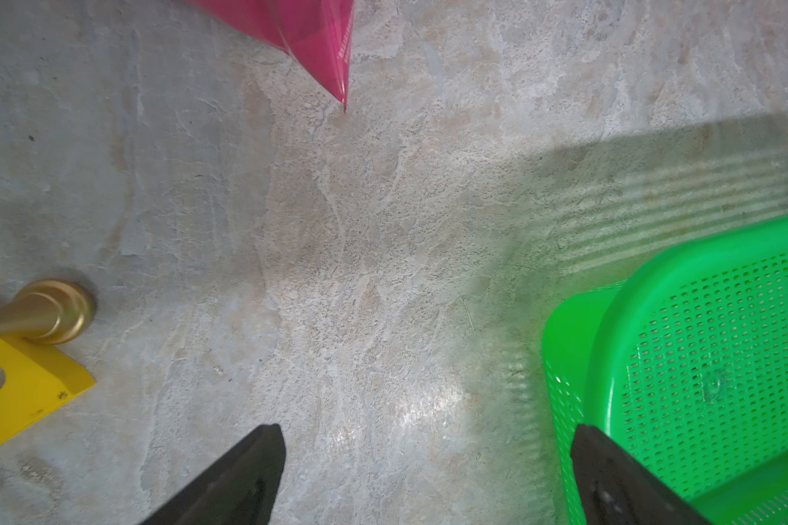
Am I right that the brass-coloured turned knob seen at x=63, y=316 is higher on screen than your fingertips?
yes
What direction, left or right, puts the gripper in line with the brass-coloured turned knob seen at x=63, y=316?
left
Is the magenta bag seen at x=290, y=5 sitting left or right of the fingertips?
left
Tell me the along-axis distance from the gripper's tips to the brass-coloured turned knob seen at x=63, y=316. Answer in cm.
5.9
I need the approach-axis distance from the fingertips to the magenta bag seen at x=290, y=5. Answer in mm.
76
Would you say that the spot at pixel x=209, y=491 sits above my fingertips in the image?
no
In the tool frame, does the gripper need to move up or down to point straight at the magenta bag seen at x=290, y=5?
up
